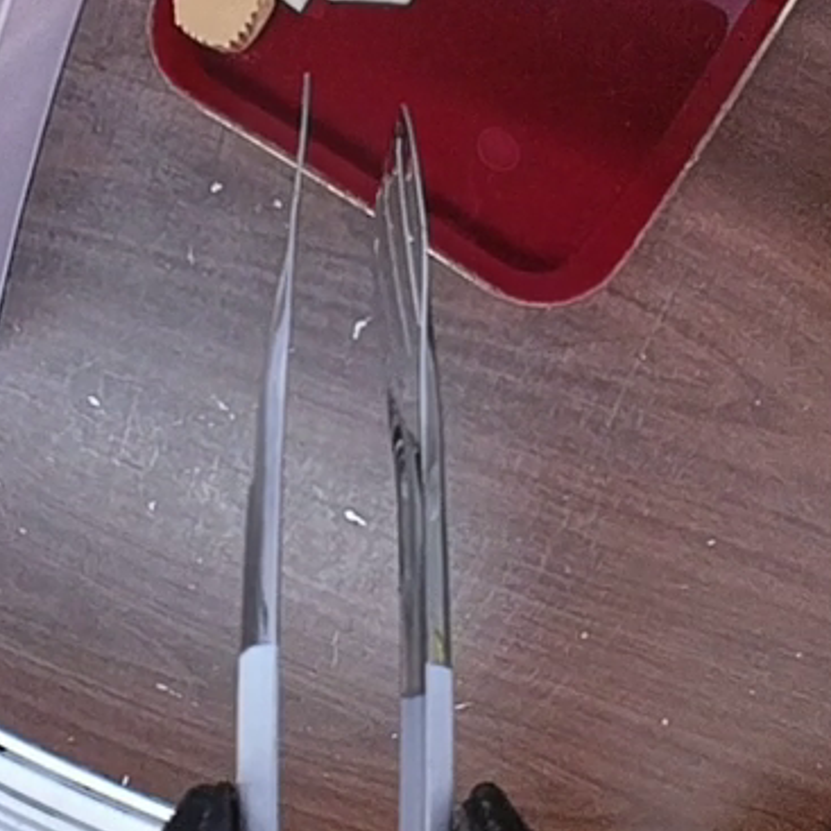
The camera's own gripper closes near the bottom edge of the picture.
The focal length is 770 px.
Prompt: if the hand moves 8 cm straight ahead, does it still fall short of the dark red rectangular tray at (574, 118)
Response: Yes.

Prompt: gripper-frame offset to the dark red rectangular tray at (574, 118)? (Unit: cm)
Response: 7.5 right / 8.0 up / 18.0 forward

